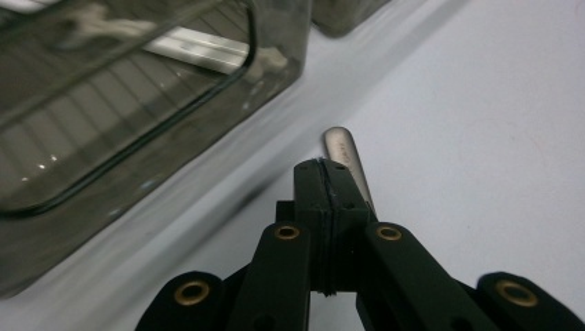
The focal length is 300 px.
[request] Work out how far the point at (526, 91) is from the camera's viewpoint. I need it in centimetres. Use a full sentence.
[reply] From where the picture was taken, the point at (526, 91) is about 14.7 centimetres away.
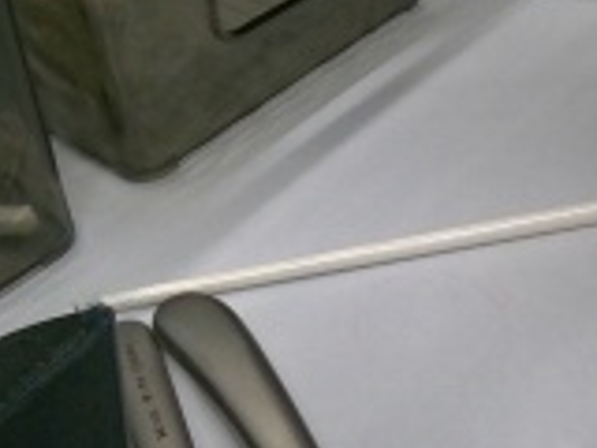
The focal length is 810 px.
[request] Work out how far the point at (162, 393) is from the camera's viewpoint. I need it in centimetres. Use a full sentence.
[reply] From where the picture was taken, the point at (162, 393) is about 18.9 centimetres away.
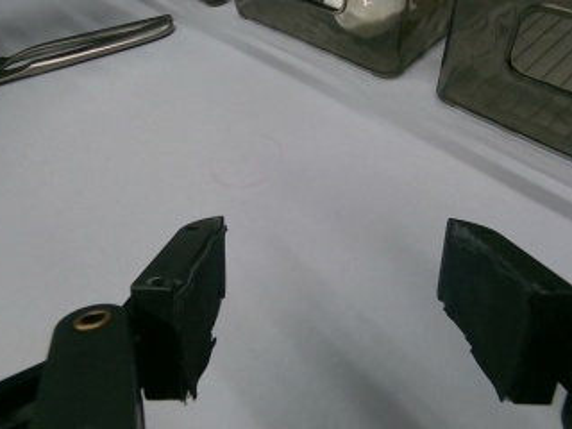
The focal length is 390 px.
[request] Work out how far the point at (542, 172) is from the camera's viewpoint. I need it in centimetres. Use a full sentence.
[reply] From where the picture was taken, the point at (542, 172) is about 17.4 centimetres away.
